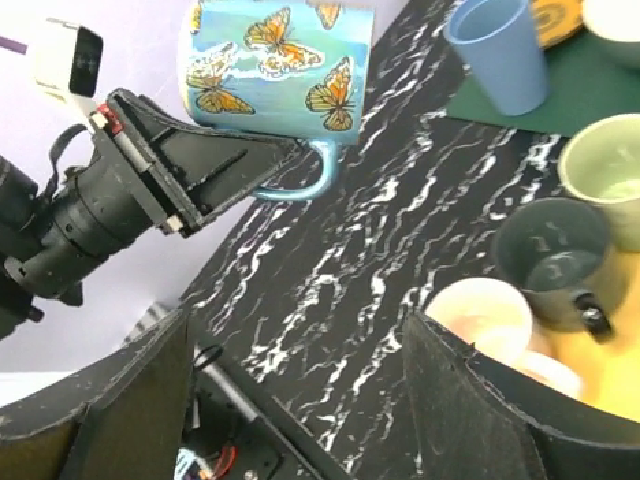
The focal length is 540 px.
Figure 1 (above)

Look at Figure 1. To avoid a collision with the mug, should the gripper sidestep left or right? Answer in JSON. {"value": "left"}
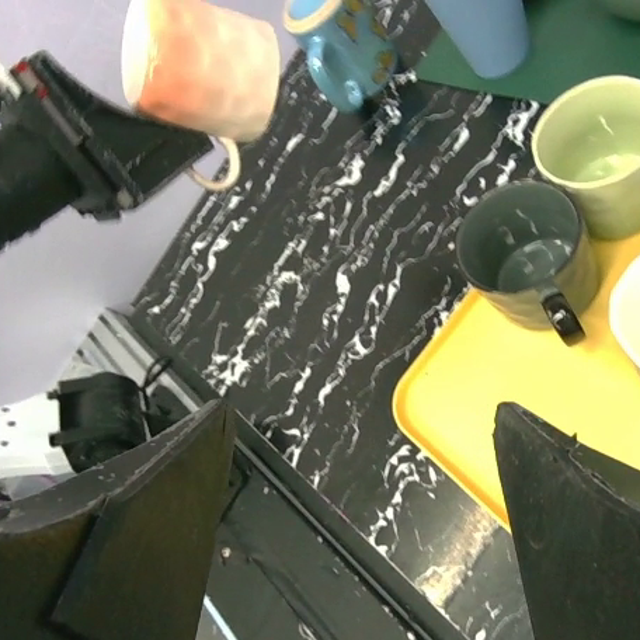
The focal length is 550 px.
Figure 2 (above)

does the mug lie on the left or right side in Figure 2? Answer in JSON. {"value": "right"}
